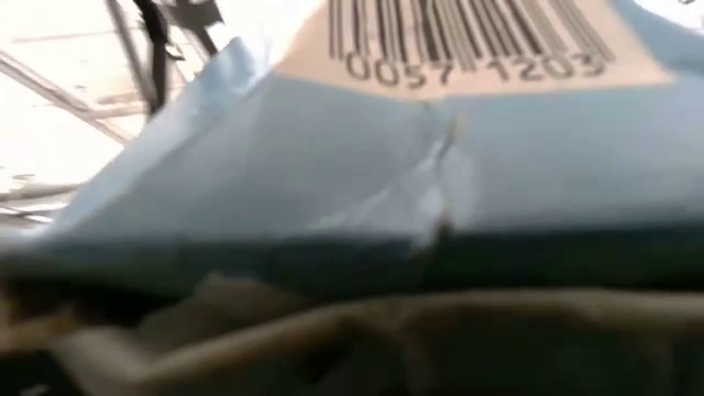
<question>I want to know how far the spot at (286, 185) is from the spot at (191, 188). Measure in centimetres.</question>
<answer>1.7 centimetres</answer>
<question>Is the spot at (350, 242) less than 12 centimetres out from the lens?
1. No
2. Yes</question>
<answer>2.</answer>
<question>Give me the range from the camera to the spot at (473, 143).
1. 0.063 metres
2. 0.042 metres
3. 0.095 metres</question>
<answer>1.</answer>
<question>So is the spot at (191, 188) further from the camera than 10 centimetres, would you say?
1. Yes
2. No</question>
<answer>2.</answer>
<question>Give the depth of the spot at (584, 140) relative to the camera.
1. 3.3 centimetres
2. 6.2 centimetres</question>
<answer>2.</answer>
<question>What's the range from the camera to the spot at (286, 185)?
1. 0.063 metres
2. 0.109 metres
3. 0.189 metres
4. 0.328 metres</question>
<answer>1.</answer>
